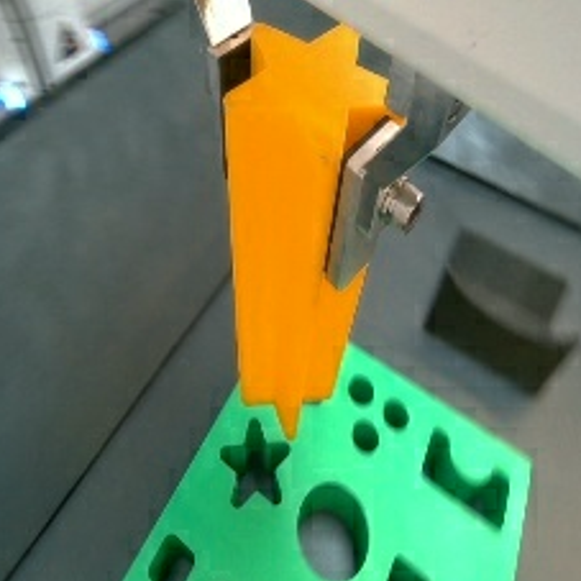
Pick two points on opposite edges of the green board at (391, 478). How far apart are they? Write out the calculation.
Physical span ≈ 27.0 cm
Edges: (183, 478), (528, 478)
Apparent span = 528 - 183 = 345 px
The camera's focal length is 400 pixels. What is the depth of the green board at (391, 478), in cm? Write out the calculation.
Distance from the camera = focal length × physical span / apparent span = 400 × 27.0 / 345 = 31.3 cm
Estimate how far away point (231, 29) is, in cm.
13.4
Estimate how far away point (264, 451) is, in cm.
33.6
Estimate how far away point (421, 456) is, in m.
0.32
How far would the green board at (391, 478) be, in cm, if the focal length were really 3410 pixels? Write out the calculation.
Distance from the camera = focal length × physical span / apparent span = 3410 × 27.0 / 345 = 266.9 cm
